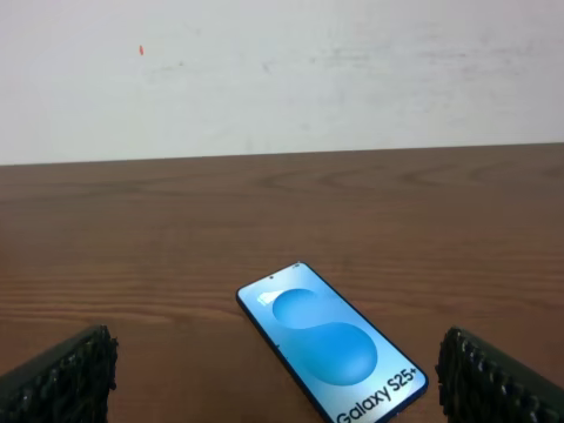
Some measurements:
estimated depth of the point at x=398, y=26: 52.5 centimeters
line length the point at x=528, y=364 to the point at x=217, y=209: 35.0 centimeters
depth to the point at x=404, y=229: 42.6 centimeters
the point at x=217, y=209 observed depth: 48.1 centimeters
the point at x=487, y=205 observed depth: 46.1 centimeters
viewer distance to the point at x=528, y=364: 27.5 centimeters
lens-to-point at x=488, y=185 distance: 50.0 centimeters
